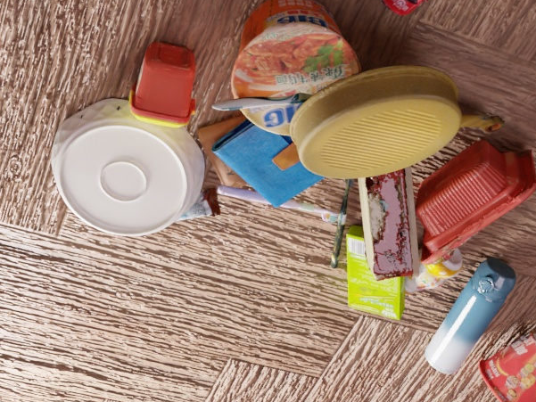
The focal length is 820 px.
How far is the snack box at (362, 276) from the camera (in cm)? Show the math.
Edge pixels: (360, 226), (360, 311)
Real span ≈ 12.9 cm
Span in pixels = 311 - 226 = 85 px
Distance from the camera = focal length * real span / span in pixels = 820 * 12.9 / 85 = 124.4 cm
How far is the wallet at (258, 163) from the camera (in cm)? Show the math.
Edge pixels: (233, 128), (302, 191)
Real span ≈ 12.3 cm
Span in pixels = sqrt((302 - 233)^2 + (191 - 128)^2) = 93 px
Distance from the camera = focal length * real span / span in pixels = 820 * 12.3 / 93 = 108.5 cm
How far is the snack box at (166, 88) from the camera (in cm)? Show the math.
Edge pixels: (161, 41), (161, 122)
Real span ≈ 10.0 cm
Span in pixels = 122 - 41 = 81 px
Distance from the camera = focal length * real span / span in pixels = 820 * 10.0 / 81 = 101.2 cm
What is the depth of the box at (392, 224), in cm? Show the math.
Edge pixels: (382, 174), (393, 277)
Real span ≈ 14.2 cm
Span in pixels = sqrt((393 - 382)^2 + (277 - 174)^2) = 104 px
Distance from the camera = focal length * real span / span in pixels = 820 * 14.2 / 104 = 112.0 cm
